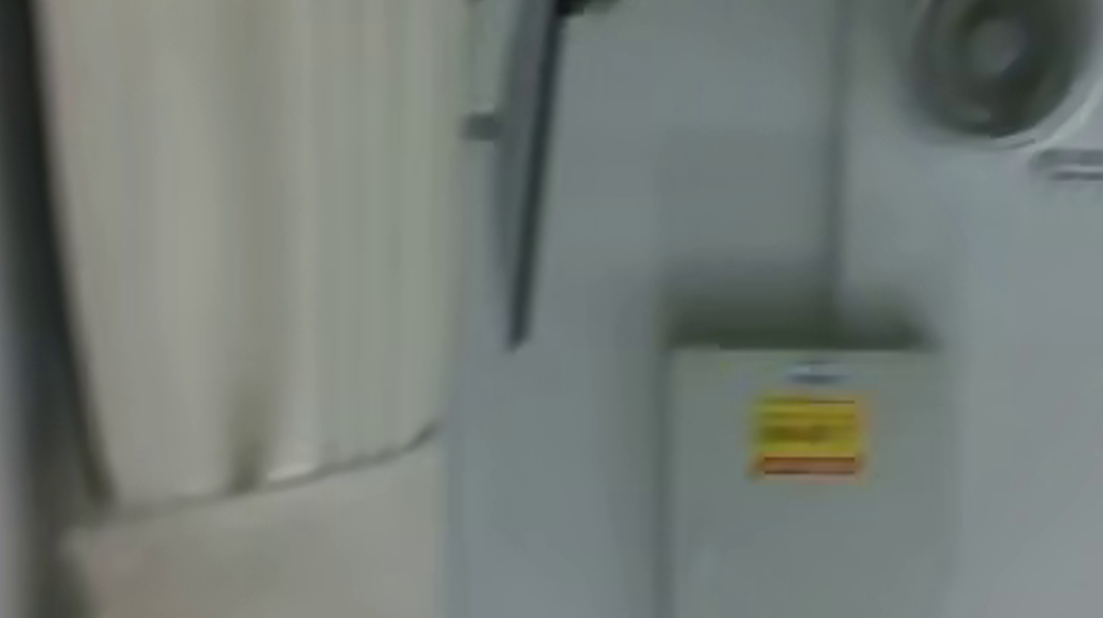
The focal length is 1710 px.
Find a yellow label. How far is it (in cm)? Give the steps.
Position in the image: (805, 435)
Edges: (754, 433), (864, 433)
Apparent span = 864 - 754 = 110 px
True span ≈ 19.4 cm
Depth = focal length × true span / apparent span = 1710 × 19.4 / 110 = 301.6 cm
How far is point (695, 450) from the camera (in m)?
3.04
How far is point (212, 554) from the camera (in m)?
0.71
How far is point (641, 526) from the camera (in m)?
3.09
